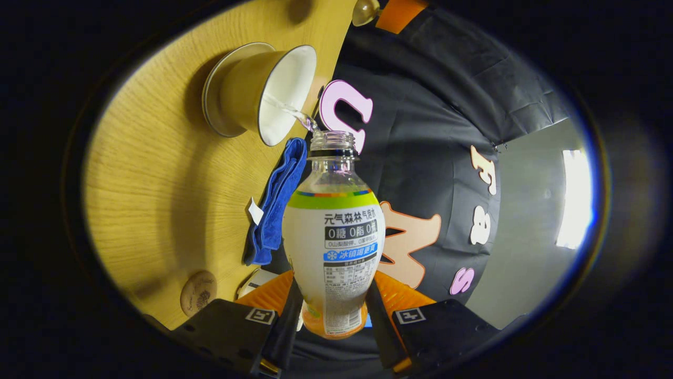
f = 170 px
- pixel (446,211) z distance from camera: 71.0 centimeters.
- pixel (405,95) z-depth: 78.0 centimeters.
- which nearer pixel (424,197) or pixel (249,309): Pixel (249,309).
